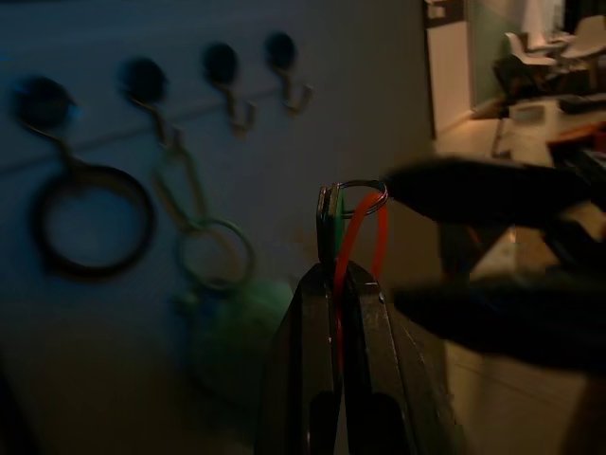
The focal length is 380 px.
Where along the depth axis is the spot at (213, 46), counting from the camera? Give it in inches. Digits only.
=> 7.8
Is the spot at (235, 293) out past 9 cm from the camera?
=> Yes
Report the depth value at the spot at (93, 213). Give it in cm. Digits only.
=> 16.8
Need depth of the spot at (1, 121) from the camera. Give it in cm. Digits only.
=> 14.3
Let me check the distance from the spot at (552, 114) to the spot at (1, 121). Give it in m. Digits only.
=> 1.147
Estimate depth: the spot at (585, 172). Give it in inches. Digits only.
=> 5.6
